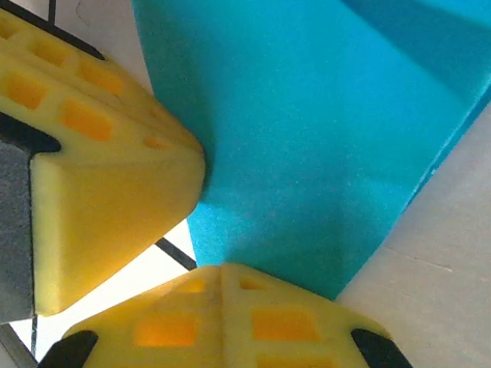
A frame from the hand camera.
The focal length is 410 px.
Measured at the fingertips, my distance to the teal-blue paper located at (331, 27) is 6 centimetres.
